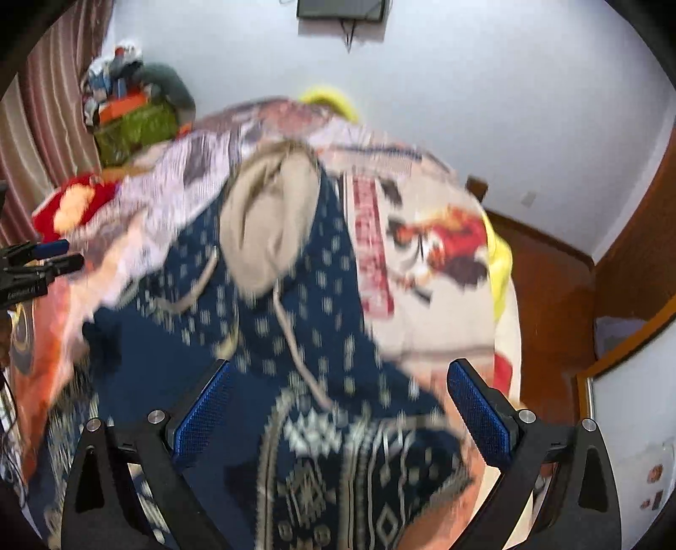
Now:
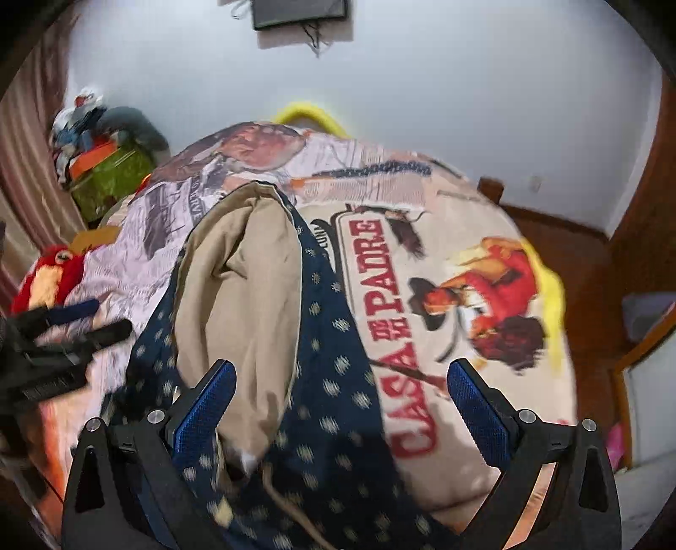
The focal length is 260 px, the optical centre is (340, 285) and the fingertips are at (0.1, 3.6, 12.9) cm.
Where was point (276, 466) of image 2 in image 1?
[284, 291]
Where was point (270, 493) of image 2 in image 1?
[276, 308]
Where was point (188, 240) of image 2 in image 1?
[232, 172]
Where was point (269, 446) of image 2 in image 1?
[283, 276]
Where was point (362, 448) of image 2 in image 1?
[341, 296]
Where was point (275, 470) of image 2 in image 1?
[283, 292]
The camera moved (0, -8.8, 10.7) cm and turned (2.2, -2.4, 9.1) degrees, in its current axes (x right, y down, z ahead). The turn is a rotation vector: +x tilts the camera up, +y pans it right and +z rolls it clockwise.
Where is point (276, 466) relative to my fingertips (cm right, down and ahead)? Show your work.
Same point in image 1: (284, 291)
Lens distortion: too large to triangulate
Estimated depth ≈ 12.6 cm
Right of the camera ≈ -3.9 cm
Down from the camera ≈ 10.9 cm
Offset = (right, down, depth) - fingertips = (-3.9, 10.9, 12.6) - (0.1, 3.6, 12.9) = (-4.0, 7.3, -0.3) cm
Would the fingertips close on that exact spot? no
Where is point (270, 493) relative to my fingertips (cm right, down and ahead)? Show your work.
Same point in image 1: (276, 308)
Lens distortion: too large to triangulate
Estimated depth ≈ 11.5 cm
Right of the camera ≈ -4.2 cm
Down from the camera ≈ 12.5 cm
Offset = (right, down, depth) - fingertips = (-4.2, 12.5, 11.5) - (0.1, 3.6, 12.9) = (-4.3, 8.9, -1.4) cm
Would the fingertips close on that exact spot? no
